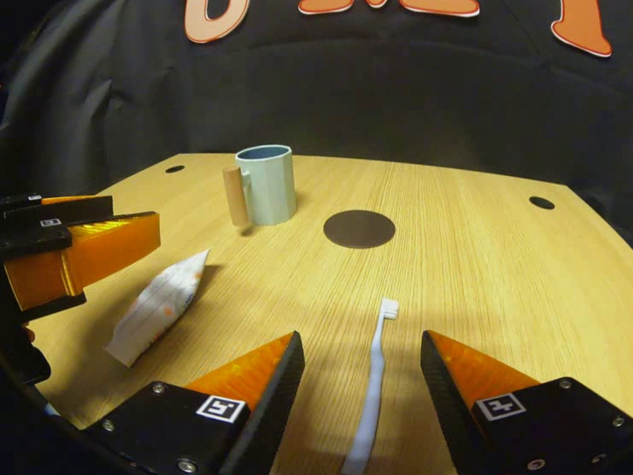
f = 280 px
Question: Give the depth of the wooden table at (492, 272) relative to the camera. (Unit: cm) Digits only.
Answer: 25.0

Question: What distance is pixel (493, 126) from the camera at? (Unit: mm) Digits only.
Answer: 422

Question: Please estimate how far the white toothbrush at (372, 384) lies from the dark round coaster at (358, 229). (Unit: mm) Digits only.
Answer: 223

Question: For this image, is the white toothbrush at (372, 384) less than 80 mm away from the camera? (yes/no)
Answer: No

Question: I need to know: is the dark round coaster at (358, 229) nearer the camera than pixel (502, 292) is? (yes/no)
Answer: No

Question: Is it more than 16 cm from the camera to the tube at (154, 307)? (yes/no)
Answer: Yes

